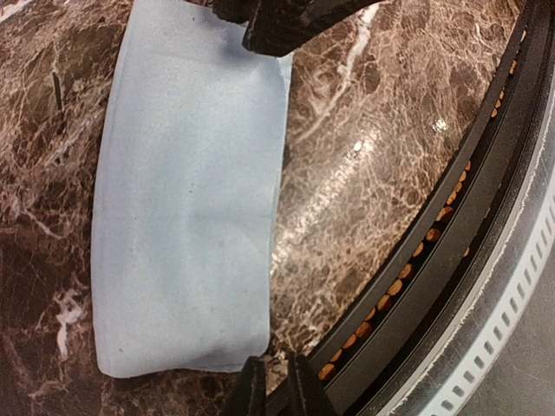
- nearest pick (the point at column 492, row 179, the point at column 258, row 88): point at column 258, row 88
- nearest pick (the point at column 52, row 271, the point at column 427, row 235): point at column 52, row 271
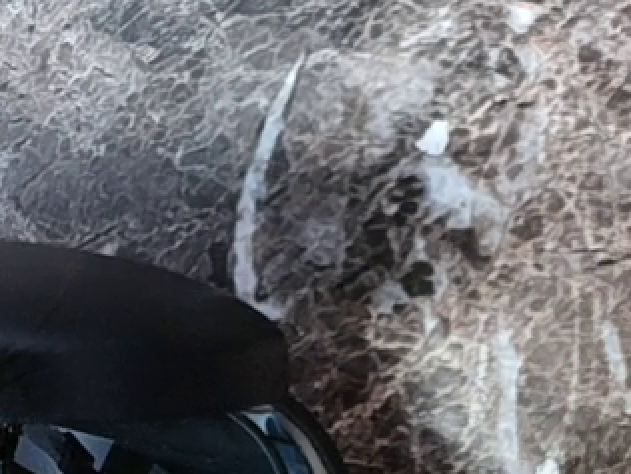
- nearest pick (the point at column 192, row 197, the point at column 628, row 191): point at column 628, row 191
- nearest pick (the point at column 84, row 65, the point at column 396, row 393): point at column 396, row 393
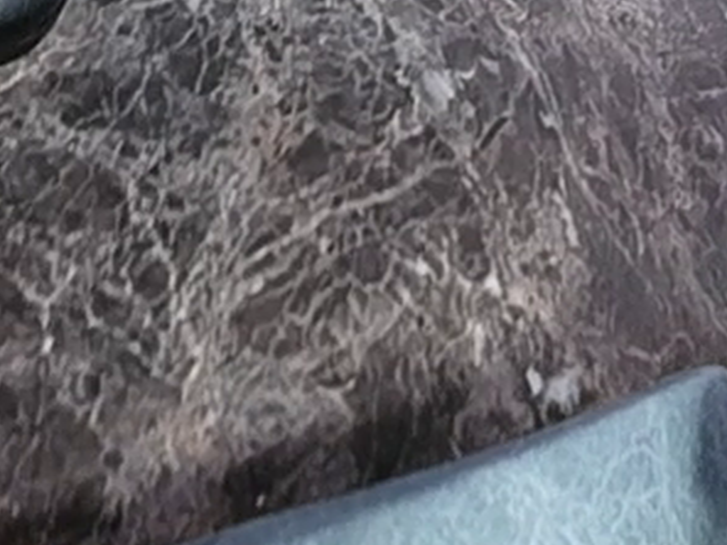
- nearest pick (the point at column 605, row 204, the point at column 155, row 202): point at column 155, row 202
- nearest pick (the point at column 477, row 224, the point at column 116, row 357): point at column 116, row 357
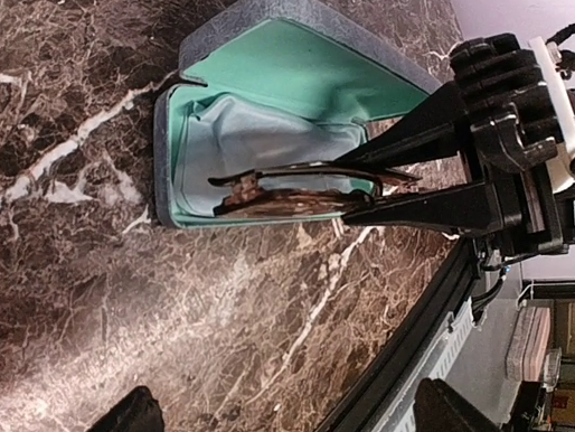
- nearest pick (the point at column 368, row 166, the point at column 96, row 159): point at column 96, row 159
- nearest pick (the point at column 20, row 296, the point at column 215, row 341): point at column 20, row 296
